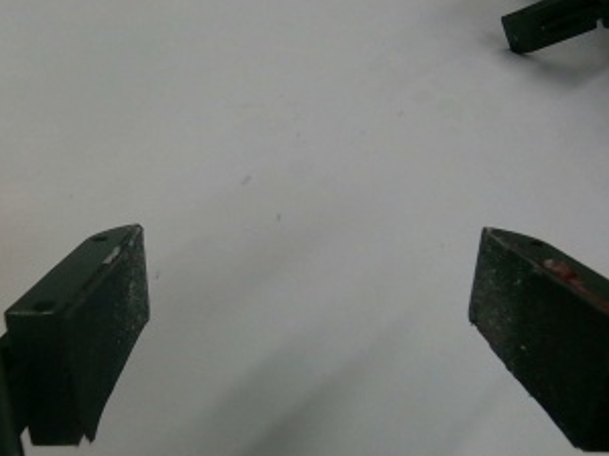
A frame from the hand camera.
Input: How far is the surface at (325, 386) from where the picture was taken? (in cm)
Output: 14.1 cm.
Input: How far is the surface at (543, 221) from where the picture was taken? (in cm)
Output: 19.3 cm.
Input: How far is the surface at (297, 404) from where the picture was taken? (in cm)
Output: 13.7 cm.
Input: How far is the surface at (206, 90) from where the picture was taken? (in cm)
Output: 20.8 cm.
